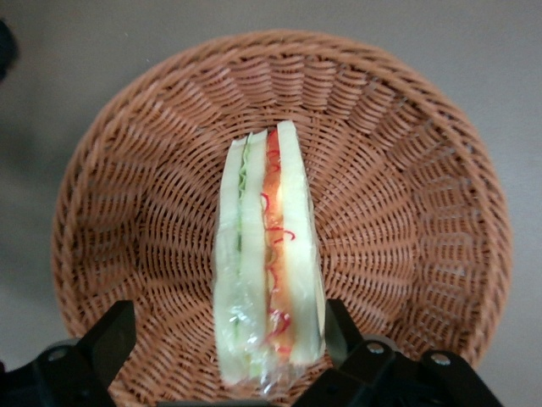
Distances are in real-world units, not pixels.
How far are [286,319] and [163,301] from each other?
12.7 cm

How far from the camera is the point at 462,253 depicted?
0.22 meters

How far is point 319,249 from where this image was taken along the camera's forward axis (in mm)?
246

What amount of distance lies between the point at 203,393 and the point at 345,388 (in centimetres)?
19.8

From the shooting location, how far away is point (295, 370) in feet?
0.57

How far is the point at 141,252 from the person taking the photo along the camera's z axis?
247mm

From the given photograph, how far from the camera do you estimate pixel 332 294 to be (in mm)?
252

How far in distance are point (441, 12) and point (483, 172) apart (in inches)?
4.97

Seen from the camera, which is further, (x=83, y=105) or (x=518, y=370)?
(x=518, y=370)

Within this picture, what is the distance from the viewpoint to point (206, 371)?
25.3cm

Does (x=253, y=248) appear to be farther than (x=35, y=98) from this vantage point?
No

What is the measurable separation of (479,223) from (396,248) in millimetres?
57

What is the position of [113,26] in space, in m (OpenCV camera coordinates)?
(-0.118, -0.133, 0.240)

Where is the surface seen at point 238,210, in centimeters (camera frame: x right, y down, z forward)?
(-2.0, 0.2, 18.7)

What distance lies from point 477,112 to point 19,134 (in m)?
0.35

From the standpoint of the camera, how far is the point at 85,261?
0.22m

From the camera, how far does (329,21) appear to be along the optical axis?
0.783 ft

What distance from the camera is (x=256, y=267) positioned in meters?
0.17

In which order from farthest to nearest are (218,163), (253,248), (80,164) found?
(218,163) > (80,164) > (253,248)

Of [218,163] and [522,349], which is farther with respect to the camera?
[522,349]

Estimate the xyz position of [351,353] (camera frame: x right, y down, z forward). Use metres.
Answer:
(0.026, 0.048, 0.108)

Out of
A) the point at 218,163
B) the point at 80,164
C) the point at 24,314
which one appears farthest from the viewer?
the point at 24,314
